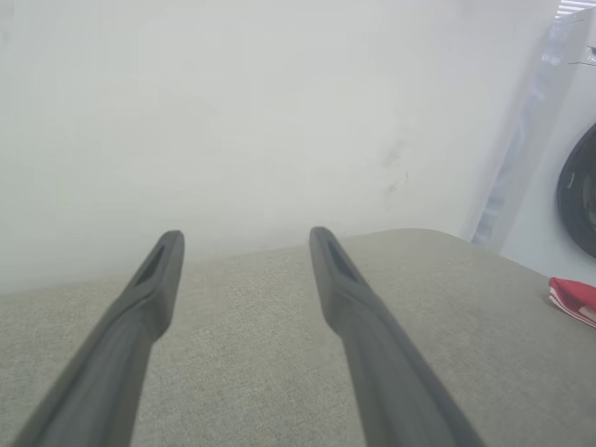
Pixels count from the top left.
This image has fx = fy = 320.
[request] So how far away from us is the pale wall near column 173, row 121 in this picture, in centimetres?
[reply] 46.9 cm
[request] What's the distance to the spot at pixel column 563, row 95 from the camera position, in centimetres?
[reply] 87.6 cm
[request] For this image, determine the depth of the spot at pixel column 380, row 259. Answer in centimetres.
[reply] 47.6 cm
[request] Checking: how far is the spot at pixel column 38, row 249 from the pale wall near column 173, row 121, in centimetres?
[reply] 27.7 cm
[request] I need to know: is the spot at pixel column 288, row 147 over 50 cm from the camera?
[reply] yes
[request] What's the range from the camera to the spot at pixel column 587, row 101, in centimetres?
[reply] 86.3 cm
